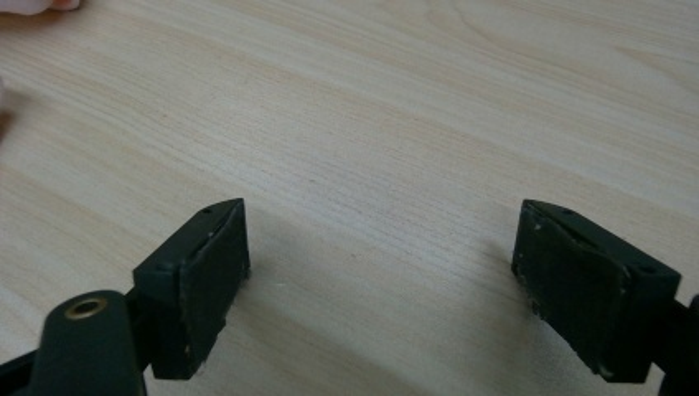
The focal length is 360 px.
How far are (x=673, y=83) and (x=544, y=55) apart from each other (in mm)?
49

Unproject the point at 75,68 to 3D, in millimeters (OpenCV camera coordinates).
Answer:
(-110, -52, 143)

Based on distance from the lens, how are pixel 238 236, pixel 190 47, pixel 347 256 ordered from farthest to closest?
1. pixel 190 47
2. pixel 347 256
3. pixel 238 236

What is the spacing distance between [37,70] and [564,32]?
8.64 inches

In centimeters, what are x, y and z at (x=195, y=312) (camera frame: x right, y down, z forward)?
(-2.7, 2.1, 6.4)

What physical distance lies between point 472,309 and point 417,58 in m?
0.099

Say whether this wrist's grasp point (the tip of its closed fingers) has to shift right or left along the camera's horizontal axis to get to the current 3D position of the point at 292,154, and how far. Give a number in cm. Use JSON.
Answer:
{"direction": "left", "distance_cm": 2.8}

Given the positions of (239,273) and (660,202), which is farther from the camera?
(660,202)

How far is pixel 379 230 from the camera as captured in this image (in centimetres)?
11.1

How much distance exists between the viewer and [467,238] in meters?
0.110

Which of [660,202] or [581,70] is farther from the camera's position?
[581,70]

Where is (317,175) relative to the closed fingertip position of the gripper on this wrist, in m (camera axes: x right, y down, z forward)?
(-0.019, -0.014, 0.007)

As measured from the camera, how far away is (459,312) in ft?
0.326

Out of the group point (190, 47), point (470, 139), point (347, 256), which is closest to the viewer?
point (347, 256)

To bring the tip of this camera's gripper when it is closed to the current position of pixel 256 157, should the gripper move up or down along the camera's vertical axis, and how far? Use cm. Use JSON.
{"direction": "up", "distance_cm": 2.0}

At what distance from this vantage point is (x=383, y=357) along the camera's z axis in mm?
94

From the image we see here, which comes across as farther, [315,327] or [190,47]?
[190,47]

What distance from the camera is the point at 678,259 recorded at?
107mm

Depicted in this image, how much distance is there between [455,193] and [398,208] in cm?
2.0

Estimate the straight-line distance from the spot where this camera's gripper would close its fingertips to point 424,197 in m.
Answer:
0.017

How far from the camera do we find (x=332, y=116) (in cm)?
13.1

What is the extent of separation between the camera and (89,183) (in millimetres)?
118

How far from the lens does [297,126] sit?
12.9 cm

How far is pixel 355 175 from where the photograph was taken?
0.120 metres

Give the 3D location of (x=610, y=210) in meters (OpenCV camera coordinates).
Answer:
(0.084, 0.004, 0.115)

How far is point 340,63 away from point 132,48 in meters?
0.087
